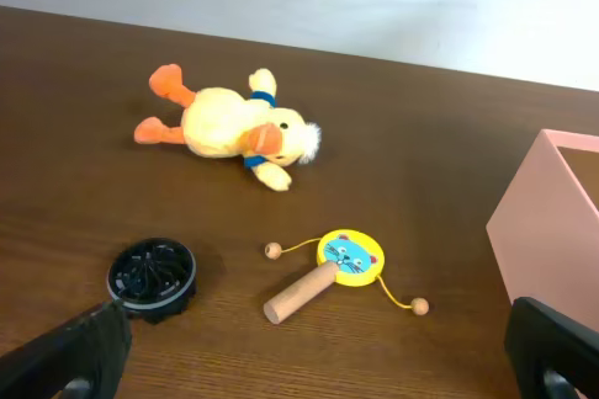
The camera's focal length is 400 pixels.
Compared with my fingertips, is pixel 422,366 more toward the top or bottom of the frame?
Pixel 422,366 is closer to the bottom edge than the fingertips.
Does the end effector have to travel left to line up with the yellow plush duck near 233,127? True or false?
true
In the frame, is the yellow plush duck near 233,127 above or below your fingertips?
The yellow plush duck near 233,127 appears above the fingertips in the frame.
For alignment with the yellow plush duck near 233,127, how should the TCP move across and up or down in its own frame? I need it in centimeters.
It's 7.3 cm left and 3.7 cm down in the gripper's frame.
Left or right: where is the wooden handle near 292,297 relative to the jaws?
Pretty sure it's left.
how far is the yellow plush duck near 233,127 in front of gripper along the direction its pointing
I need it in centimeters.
Something like 25.1 cm.
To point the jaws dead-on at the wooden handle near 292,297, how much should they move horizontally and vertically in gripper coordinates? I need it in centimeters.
The sideways and vertical offset from the gripper's axis to the wooden handle near 292,297 is 1.7 cm left and 10.5 cm down.
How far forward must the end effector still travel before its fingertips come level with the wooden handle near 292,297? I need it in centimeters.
Looks like 12.2 cm.
